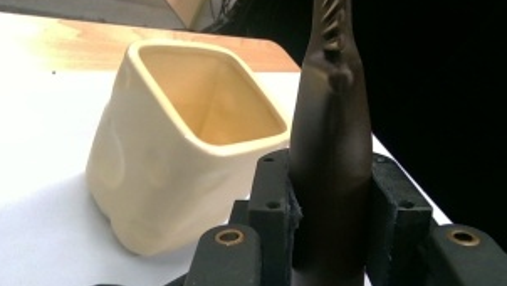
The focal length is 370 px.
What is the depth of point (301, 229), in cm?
9.1
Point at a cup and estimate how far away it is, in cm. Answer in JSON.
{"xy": [158, 185], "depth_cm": 18.9}
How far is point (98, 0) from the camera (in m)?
1.605
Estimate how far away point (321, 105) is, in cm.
8.3
